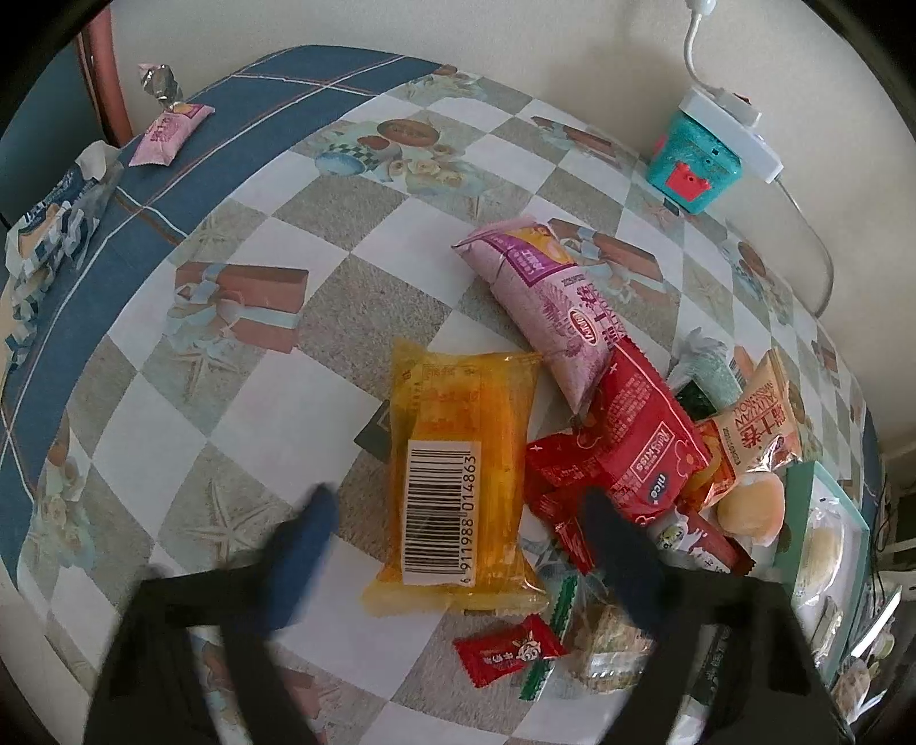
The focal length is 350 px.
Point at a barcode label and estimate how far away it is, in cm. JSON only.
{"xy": [464, 476], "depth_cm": 11.2}
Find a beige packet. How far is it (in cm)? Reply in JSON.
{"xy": [756, 424], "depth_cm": 12.8}
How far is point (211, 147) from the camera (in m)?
0.19
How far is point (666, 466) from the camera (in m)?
0.12
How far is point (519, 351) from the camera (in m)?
0.18
